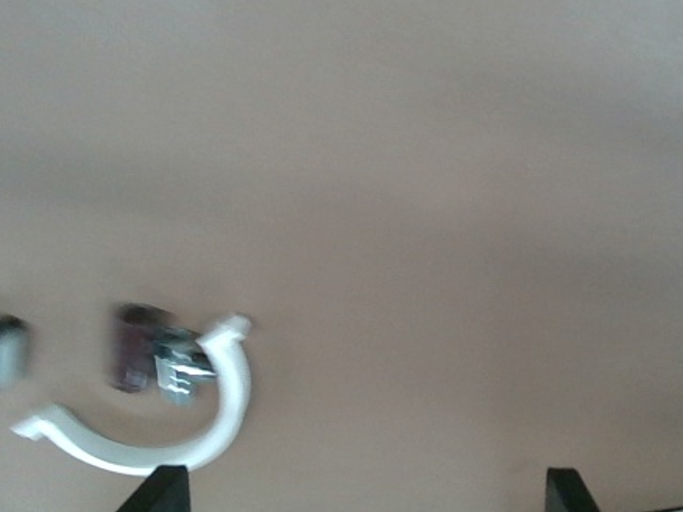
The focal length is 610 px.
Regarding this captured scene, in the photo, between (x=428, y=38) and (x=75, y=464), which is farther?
(x=75, y=464)

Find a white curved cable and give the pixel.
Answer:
(233, 395)

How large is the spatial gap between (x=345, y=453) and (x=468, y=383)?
0.399ft

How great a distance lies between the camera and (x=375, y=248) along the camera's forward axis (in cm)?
43.5

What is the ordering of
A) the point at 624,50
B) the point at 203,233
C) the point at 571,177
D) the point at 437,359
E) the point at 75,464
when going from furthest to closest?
the point at 75,464 > the point at 437,359 > the point at 203,233 > the point at 571,177 > the point at 624,50

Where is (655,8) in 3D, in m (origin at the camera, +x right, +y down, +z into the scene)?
(0.196, -0.155, 0.361)

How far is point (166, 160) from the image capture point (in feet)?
1.375

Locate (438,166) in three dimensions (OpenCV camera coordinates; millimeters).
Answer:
(67, -61, 409)

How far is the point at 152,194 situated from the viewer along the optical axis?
1.408ft

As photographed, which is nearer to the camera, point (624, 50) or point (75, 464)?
point (624, 50)

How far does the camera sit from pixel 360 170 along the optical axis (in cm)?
41.4

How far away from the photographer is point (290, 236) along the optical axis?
43.5cm

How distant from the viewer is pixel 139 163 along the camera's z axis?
421 millimetres

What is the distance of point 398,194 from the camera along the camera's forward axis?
418mm

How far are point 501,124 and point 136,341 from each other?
29.7 centimetres

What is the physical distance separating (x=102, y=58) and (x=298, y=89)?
0.403ft

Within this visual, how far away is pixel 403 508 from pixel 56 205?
1.212ft

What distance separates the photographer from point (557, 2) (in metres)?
0.365
